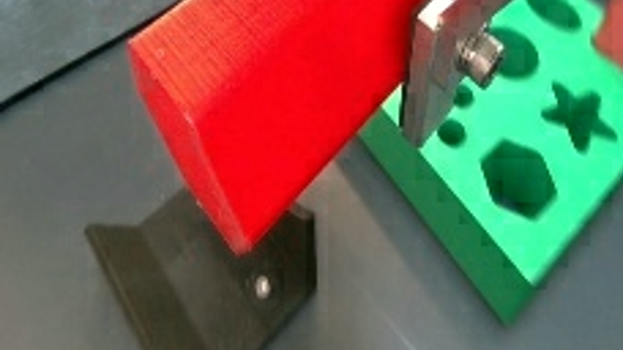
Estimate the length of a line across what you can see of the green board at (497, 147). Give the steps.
Real size: about 23.6 cm
Opposite edges: (434, 231), (602, 8)
Size in the image = sqrt((602 - 434)^2 + (231 - 8)^2) = 279 px
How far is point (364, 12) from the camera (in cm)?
12.3
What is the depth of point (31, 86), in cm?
39.2
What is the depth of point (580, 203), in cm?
28.9
